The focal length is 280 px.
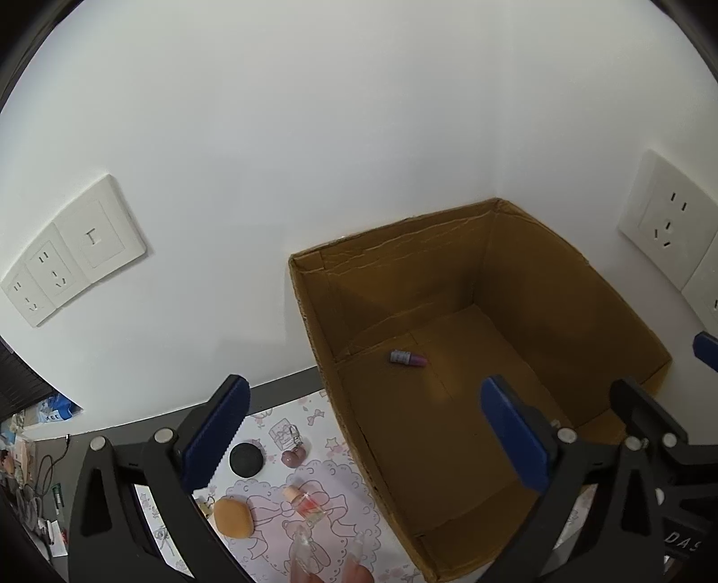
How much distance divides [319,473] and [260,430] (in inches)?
4.34

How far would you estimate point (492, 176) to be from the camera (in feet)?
0.938

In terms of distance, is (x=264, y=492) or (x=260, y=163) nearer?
(x=260, y=163)

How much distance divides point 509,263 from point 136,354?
0.508 meters

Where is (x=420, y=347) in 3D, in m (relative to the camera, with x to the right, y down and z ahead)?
(0.082, 0.077, 0.405)

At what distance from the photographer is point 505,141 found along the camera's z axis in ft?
0.828

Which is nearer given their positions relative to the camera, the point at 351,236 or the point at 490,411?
the point at 490,411

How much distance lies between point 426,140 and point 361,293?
0.190 metres

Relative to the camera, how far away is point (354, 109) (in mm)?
187

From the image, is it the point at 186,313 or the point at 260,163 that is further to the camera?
the point at 186,313

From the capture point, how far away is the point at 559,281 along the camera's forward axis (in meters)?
0.257

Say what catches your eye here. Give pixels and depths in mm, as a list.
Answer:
- cardboard box [516, 278]: 329 mm
- mat [314, 417]: 361 mm
- small purple bottle [407, 358]: 380 mm

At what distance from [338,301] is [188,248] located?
0.587 ft

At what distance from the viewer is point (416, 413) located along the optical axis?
1.112 ft

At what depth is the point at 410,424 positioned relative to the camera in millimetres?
329

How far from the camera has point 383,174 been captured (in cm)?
24.0

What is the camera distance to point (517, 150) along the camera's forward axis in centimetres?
24.6

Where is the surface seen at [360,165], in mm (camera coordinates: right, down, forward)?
(-5, -116, 226)
